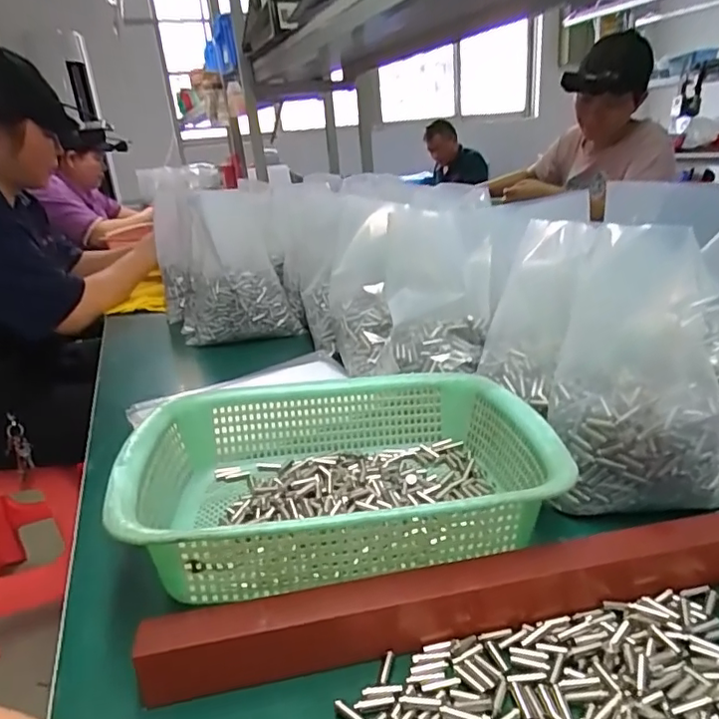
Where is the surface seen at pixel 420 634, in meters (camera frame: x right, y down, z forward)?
(0.036, 0.161, 0.322)

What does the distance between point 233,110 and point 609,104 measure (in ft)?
3.47

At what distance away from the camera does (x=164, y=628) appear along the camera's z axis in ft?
0.98

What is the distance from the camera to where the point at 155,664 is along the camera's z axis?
11.29 inches

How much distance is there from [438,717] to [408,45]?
1.26m

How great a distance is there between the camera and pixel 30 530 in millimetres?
1619

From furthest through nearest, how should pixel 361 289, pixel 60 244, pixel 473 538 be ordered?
pixel 60 244, pixel 361 289, pixel 473 538

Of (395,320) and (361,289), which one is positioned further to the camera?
(361,289)

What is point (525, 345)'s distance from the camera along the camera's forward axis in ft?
1.69

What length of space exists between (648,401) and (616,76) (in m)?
1.09

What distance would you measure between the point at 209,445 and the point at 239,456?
0.092ft

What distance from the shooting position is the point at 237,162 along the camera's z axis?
84.89 inches

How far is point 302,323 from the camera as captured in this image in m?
0.92

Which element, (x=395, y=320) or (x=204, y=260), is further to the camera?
(x=204, y=260)

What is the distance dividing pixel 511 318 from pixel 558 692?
32.4cm

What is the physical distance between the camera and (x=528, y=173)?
1.65m

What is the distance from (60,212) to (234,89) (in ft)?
3.31

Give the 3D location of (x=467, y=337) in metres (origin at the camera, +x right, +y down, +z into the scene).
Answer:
(0.112, -0.023, 0.580)

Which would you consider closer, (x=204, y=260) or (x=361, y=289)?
(x=361, y=289)

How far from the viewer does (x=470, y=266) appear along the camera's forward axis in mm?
569

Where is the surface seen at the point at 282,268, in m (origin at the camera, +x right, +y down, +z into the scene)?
(-0.130, -0.153, 0.965)

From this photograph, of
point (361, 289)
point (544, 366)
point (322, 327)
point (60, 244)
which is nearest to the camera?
point (544, 366)

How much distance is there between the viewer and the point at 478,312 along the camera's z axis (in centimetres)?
57.1
